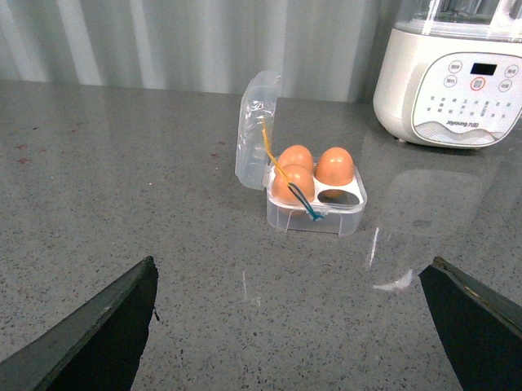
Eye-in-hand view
The arm's lateral step to align the jaws with the egg at (296, 154) is 1.2 inches to the right.
